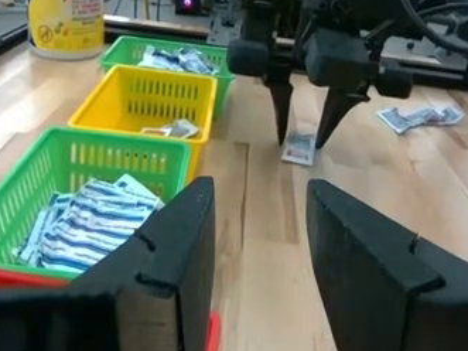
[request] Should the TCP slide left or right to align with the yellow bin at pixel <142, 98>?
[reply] Left.
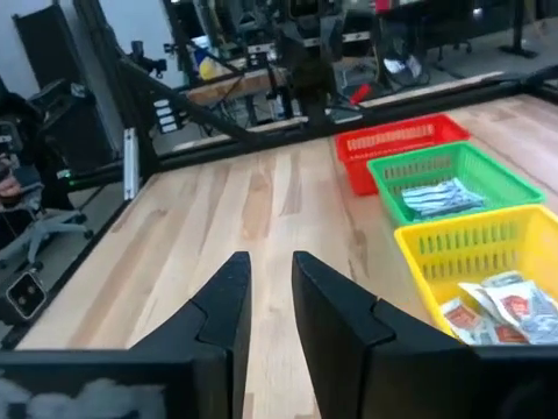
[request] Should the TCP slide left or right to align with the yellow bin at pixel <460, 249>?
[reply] Right.
